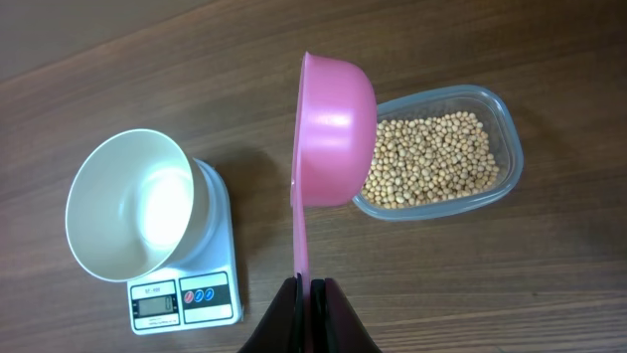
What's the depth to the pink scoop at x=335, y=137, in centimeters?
Around 12.0 centimeters.
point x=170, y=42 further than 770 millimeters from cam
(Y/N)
N
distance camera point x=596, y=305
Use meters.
The depth is 0.306 meters.
